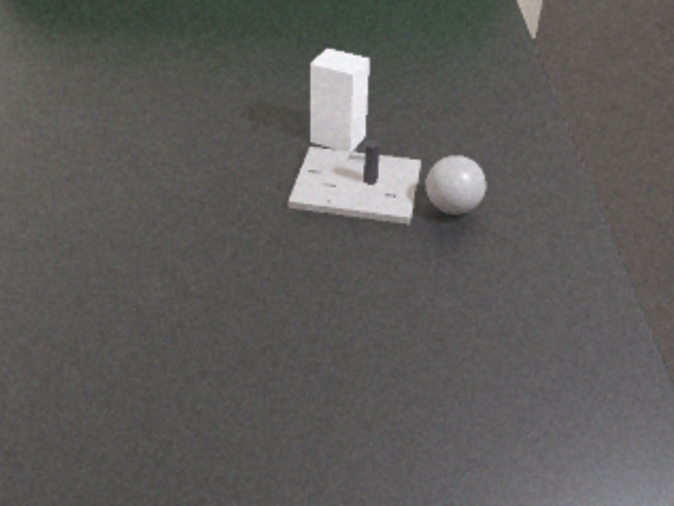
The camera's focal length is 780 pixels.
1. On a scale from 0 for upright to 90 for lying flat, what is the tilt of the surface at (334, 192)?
89 deg
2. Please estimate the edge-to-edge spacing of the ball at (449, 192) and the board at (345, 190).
0.018 m
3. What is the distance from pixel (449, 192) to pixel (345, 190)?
0.127 m
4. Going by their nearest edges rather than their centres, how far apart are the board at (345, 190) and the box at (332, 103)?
0.009 m
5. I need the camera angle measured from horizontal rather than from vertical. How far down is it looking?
41 deg
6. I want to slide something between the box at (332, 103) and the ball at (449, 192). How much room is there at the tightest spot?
0.127 m
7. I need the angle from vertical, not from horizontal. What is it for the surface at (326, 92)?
0 deg
